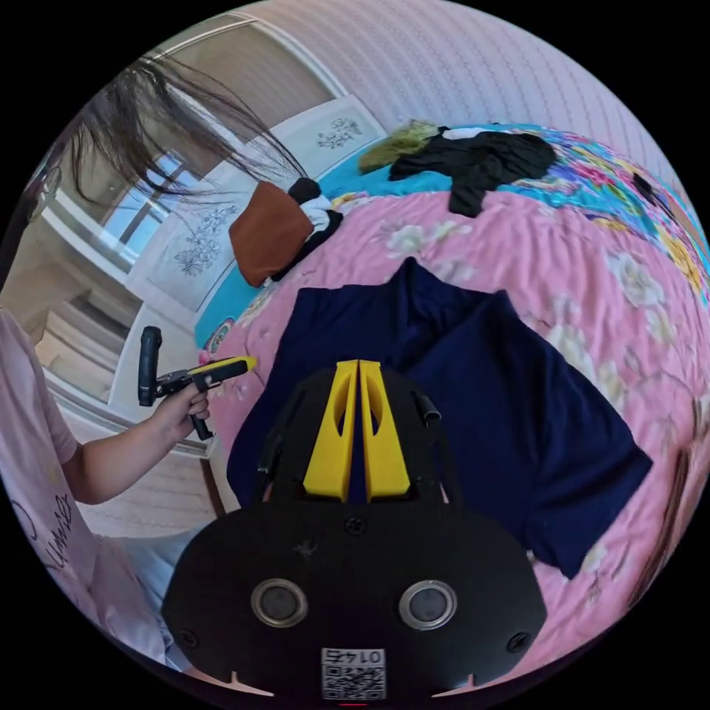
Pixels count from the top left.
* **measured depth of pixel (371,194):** 48.7 cm
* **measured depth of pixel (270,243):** 46.0 cm
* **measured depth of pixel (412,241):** 31.7 cm
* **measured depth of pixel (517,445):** 14.7 cm
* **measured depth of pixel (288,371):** 31.4 cm
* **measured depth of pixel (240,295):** 64.6 cm
